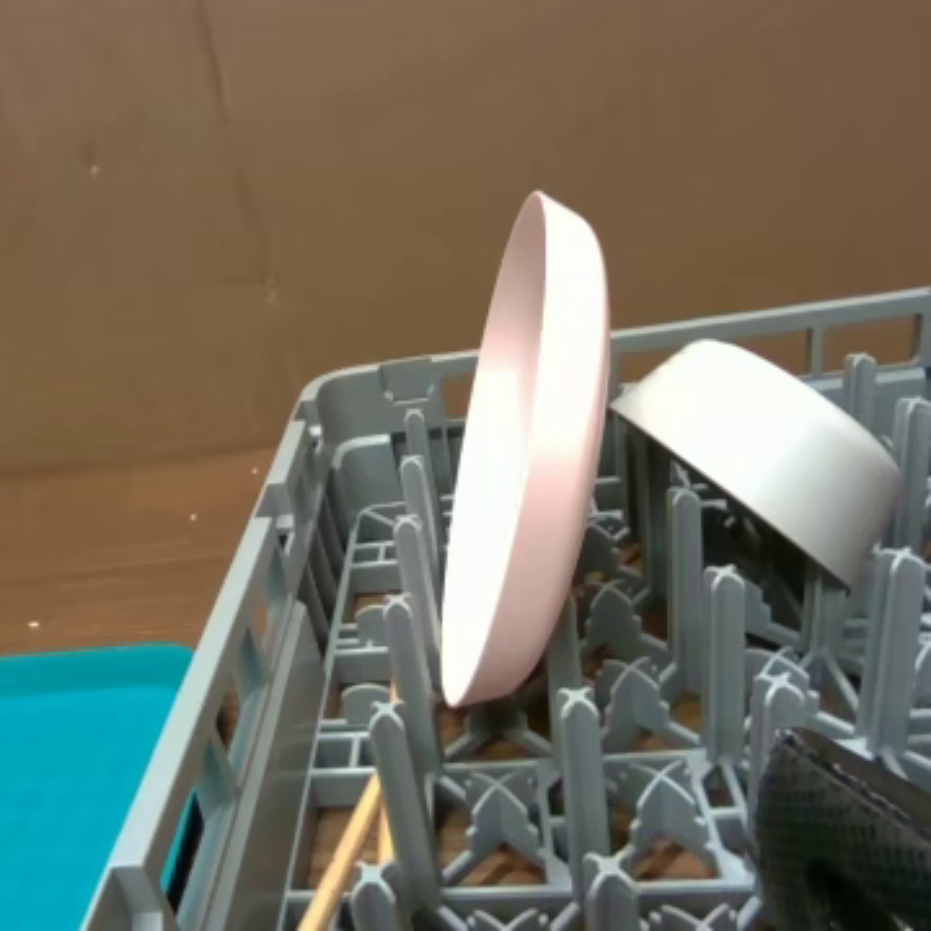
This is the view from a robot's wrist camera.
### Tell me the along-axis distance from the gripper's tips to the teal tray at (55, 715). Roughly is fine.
24 cm.

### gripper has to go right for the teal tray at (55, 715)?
Nope.

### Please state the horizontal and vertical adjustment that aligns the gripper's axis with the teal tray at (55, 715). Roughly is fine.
Left by 15 cm, down by 21 cm.

